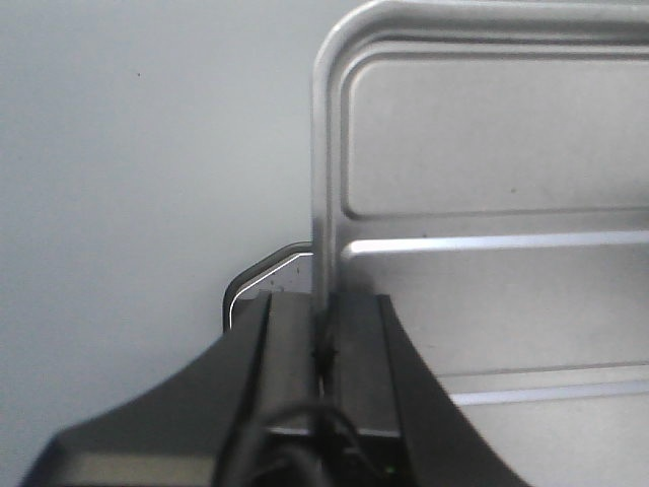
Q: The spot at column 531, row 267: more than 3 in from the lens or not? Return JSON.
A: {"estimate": true}
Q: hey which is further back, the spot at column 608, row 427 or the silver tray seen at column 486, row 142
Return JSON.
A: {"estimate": "spot at column 608, row 427"}
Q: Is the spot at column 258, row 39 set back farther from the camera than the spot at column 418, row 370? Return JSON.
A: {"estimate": true}
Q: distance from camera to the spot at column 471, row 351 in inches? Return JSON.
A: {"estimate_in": 5.6}
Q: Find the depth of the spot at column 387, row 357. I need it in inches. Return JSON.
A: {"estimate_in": 3.6}
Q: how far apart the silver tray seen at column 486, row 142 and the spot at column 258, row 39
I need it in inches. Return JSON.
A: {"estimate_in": 33.5}
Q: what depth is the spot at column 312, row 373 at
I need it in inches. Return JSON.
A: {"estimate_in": 3.8}
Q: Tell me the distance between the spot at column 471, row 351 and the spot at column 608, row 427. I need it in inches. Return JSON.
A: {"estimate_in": 2.2}
